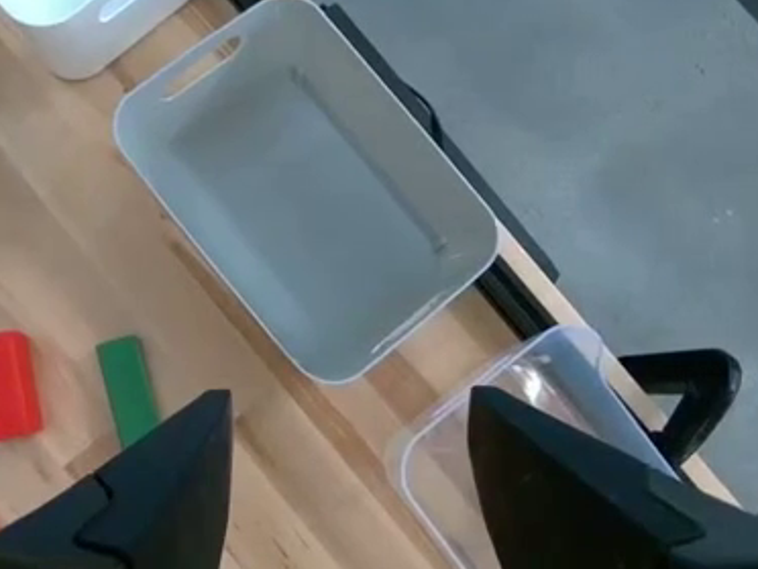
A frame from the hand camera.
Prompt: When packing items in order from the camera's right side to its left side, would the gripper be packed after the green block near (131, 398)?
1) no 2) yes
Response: 1

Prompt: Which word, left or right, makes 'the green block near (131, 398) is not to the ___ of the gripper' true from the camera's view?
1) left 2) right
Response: 2

